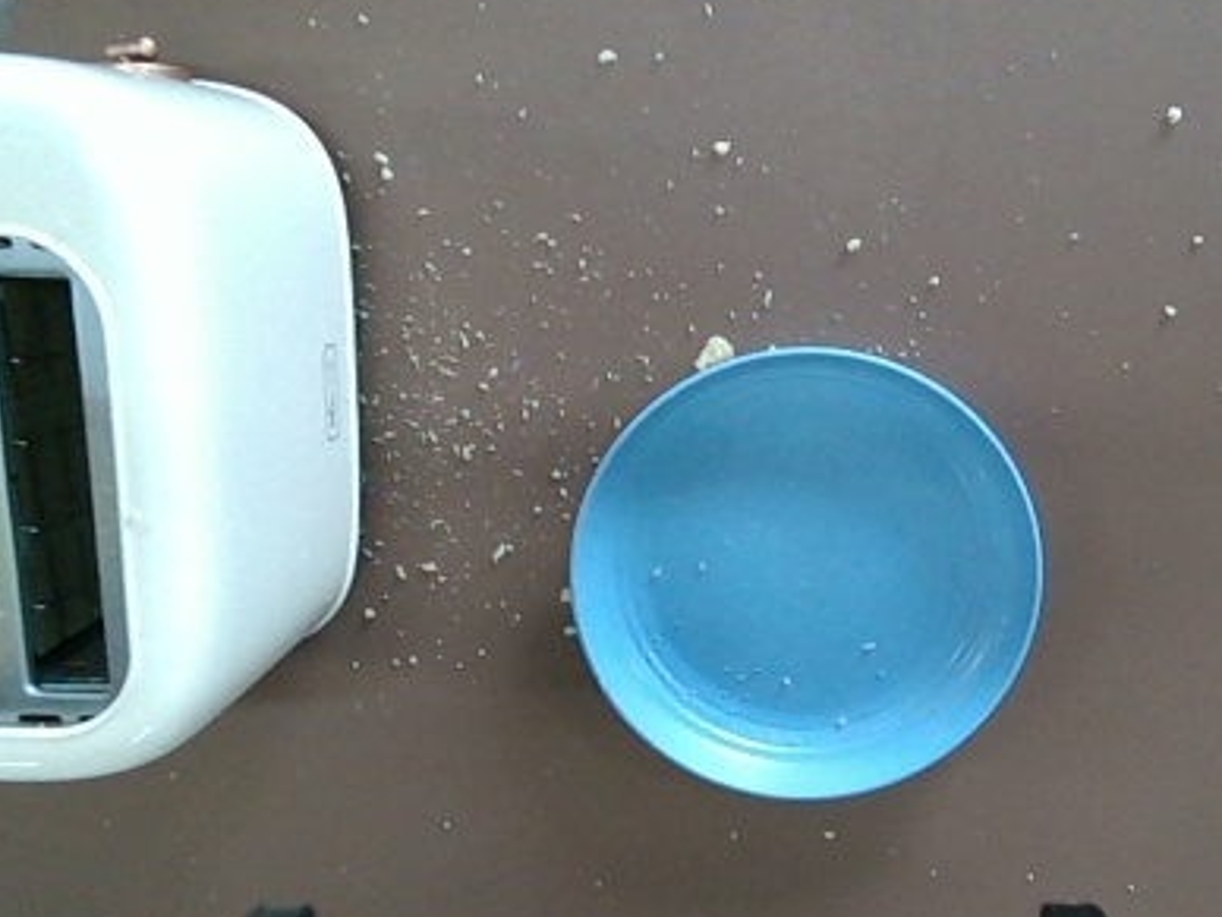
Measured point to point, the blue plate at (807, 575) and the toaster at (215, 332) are 10 inches apart.
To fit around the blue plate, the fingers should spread 8 inches.
